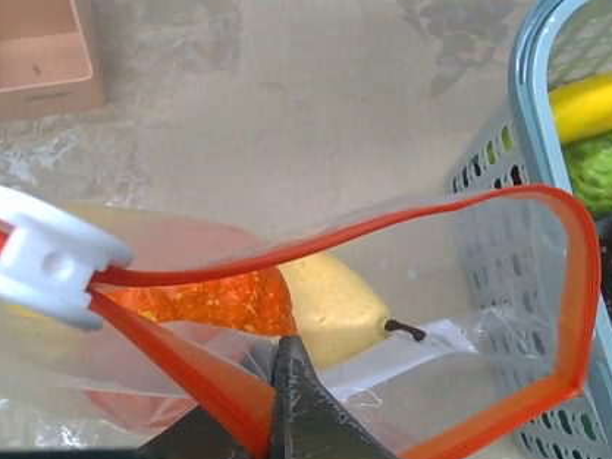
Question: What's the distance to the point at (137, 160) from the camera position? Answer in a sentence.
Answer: The image puts the point at (137, 160) at a depth of 0.404 m.

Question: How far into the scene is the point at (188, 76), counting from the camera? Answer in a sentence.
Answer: The point at (188, 76) appears at a camera distance of 0.424 m.

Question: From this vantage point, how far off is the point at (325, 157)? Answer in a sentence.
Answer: From the viewpoint of this photo, the point at (325, 157) is 0.421 m away.

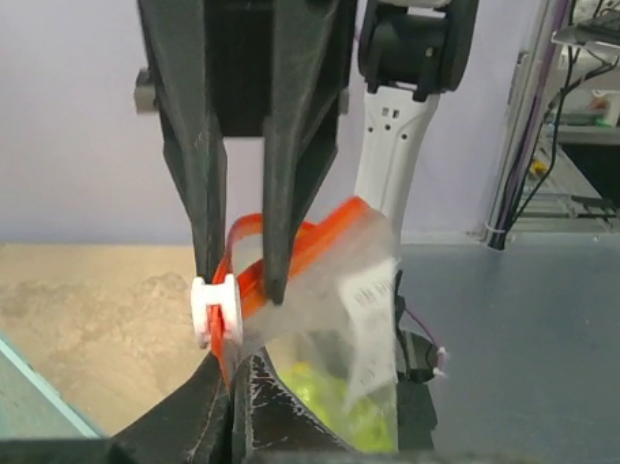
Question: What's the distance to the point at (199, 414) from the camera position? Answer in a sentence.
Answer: The image puts the point at (199, 414) at a depth of 0.086 m.

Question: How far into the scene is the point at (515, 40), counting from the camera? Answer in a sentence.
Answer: The point at (515, 40) appears at a camera distance of 0.759 m.

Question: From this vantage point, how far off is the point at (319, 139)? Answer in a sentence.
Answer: From the viewpoint of this photo, the point at (319, 139) is 0.187 m away.

